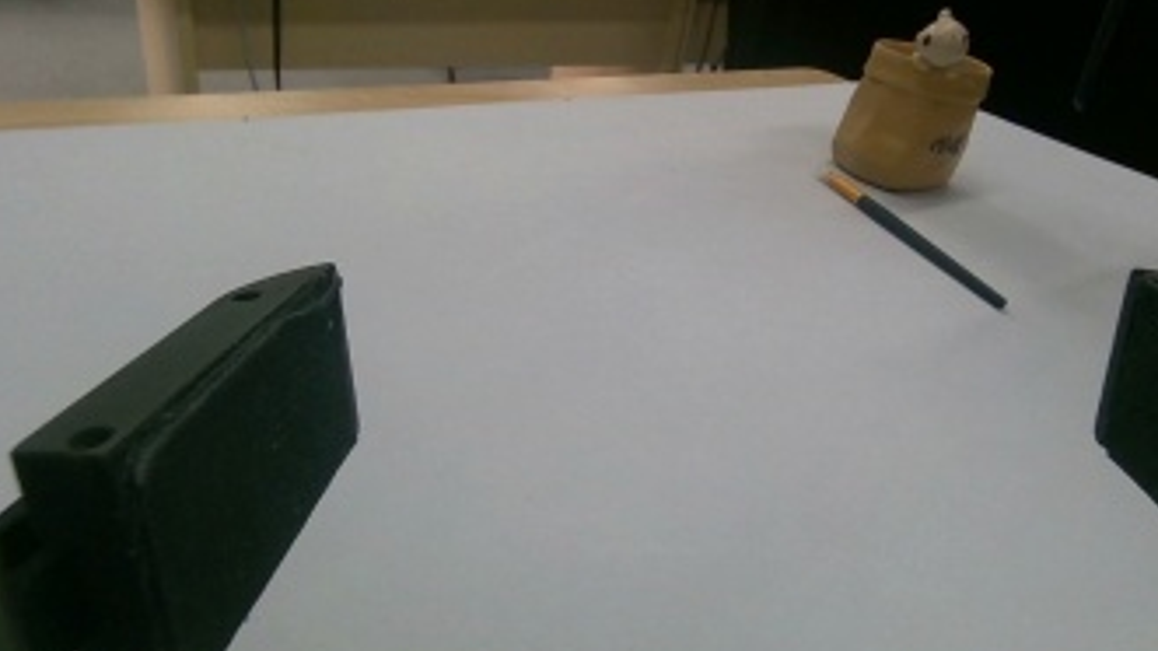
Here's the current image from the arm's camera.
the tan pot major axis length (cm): 10.2
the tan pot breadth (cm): 7.1
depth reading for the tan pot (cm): 44.1
